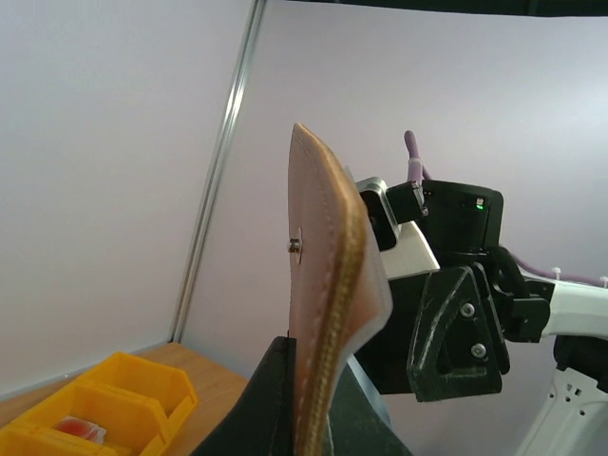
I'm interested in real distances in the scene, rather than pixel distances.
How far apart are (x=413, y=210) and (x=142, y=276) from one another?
0.790 meters

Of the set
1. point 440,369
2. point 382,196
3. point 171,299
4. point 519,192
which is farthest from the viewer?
point 171,299

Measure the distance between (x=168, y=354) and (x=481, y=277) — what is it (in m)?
0.861

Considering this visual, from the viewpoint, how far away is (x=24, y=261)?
2.031ft

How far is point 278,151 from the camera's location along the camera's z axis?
926 millimetres

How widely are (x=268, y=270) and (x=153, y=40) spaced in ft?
1.817

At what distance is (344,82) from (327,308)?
0.882 m

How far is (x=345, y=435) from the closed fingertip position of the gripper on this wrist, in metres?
0.043

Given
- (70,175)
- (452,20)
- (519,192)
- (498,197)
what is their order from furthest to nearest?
(452,20)
(519,192)
(70,175)
(498,197)

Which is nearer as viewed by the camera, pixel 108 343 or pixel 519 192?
pixel 519 192

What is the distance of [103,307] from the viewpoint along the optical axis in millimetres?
785

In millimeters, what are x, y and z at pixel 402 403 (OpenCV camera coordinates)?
(214, 376, 780)

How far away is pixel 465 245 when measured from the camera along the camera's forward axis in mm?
277

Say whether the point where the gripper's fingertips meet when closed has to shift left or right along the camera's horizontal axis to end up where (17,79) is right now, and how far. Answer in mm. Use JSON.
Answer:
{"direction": "left", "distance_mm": 420}

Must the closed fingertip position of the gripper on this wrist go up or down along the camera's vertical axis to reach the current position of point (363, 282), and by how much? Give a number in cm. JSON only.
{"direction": "up", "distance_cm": 2.4}

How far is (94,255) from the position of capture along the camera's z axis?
73.5 centimetres

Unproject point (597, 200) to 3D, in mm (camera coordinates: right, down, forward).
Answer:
(539, -44, 670)

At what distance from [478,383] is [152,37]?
2.617 ft

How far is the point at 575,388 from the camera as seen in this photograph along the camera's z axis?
0.429 metres

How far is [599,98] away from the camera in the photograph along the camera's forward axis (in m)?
0.676

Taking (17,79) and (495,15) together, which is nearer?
(17,79)

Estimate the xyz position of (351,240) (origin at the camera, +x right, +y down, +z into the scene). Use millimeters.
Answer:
(8, 3, 63)

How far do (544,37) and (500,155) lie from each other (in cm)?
24.0

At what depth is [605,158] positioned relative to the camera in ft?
2.190

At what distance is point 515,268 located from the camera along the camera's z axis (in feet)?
0.963

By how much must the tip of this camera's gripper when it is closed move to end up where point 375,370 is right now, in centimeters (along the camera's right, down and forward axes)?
(4.5, 5.5, 13.1)
